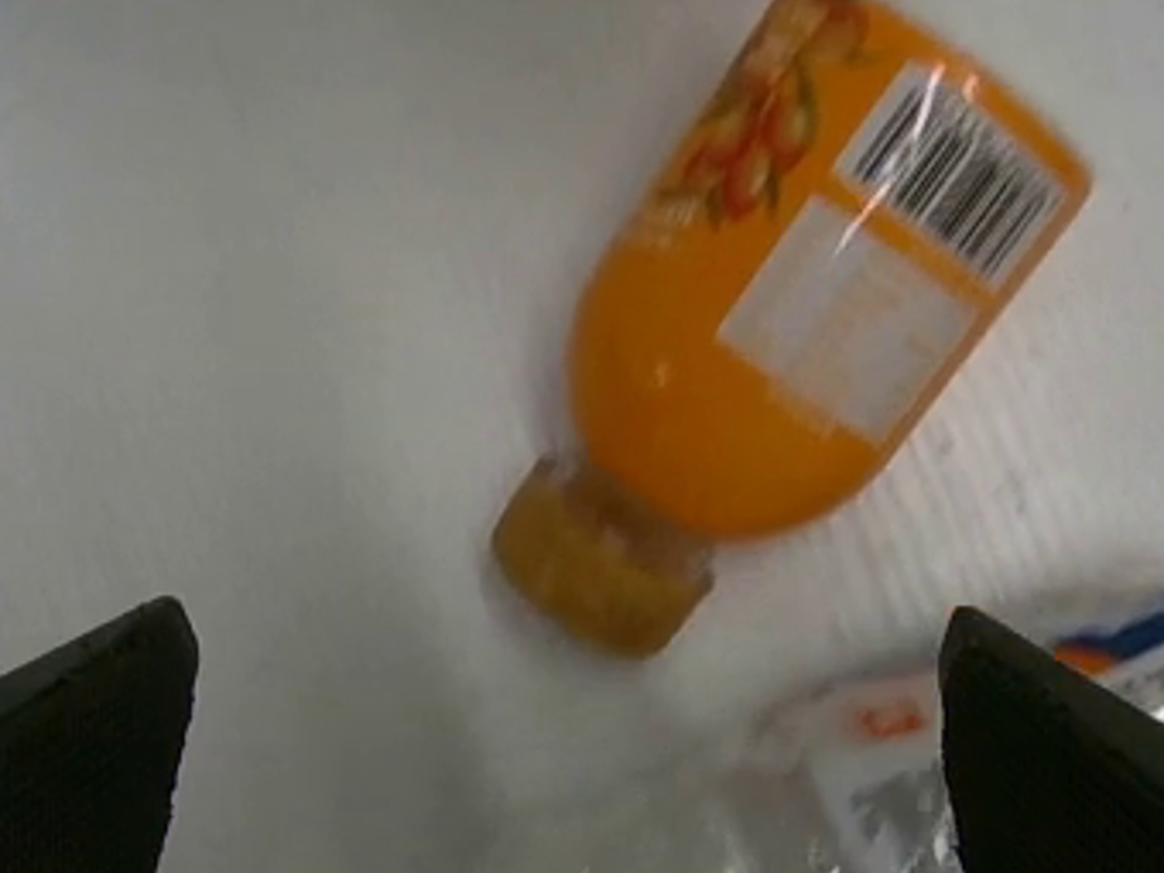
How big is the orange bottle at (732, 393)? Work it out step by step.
Real size ≈ 11.5 cm
Edge pixels: (575, 630), (958, 55)
Size in pixels = sqrt((958 - 575)^2 + (630 - 55)^2) = 691 px
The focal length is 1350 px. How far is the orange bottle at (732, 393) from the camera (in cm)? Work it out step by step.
Depth = focal length * real size / size in pixels = 1350 * 11.5 / 691 = 22.5 cm
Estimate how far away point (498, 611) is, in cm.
27.5
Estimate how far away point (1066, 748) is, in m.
0.104
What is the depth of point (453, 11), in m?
0.280
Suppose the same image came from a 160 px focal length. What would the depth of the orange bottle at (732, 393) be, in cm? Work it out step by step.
Depth = focal length * real size / size in pixels = 160 * 11.5 / 691 = 2.7 cm
